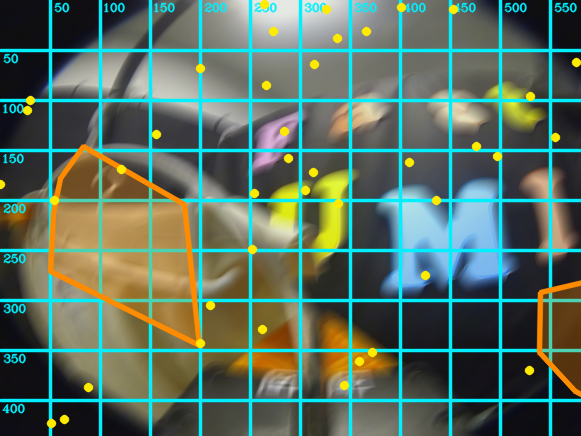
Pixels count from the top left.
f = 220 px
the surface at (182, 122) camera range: 42.0 in
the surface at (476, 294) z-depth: 14.8 in
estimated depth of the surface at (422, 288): 18.4 in
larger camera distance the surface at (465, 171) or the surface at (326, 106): the surface at (326, 106)
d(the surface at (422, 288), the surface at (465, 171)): 16.5 in
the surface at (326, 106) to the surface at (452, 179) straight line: 27.0 in
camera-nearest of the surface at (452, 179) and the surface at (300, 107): the surface at (452, 179)
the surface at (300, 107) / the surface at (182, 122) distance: 28.5 in
